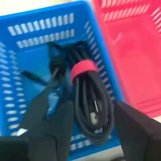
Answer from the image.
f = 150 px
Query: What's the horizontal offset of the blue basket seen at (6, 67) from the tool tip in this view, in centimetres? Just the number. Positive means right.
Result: -9.2
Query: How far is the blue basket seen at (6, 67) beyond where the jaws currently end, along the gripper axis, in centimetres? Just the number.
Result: 5.8
